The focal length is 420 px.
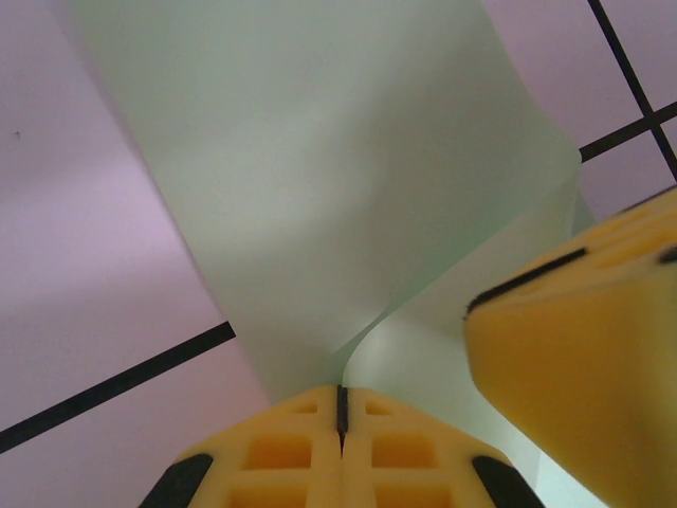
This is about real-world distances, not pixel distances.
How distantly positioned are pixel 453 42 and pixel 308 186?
0.188 ft

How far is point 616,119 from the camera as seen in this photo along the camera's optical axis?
4.73 inches

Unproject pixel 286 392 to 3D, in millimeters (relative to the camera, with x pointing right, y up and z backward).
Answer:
(-11, -31, -95)

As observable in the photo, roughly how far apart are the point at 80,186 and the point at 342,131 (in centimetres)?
6.1

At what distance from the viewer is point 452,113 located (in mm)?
110

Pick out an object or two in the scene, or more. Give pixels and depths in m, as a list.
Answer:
- curled paper (317,191): 0.101 m

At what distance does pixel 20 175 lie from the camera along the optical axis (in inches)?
3.49

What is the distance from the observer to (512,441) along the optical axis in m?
0.105

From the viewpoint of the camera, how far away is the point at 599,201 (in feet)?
0.382

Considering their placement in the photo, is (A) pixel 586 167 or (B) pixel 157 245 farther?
(A) pixel 586 167

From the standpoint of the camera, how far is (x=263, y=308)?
3.77 inches

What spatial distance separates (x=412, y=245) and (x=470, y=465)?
2.17 inches

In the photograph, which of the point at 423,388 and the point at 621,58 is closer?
the point at 423,388

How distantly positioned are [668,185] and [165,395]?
0.482ft

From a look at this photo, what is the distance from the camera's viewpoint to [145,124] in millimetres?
95

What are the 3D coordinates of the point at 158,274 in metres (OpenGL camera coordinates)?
(-0.039, -0.004, -0.092)

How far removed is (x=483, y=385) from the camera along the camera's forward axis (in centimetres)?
7.3
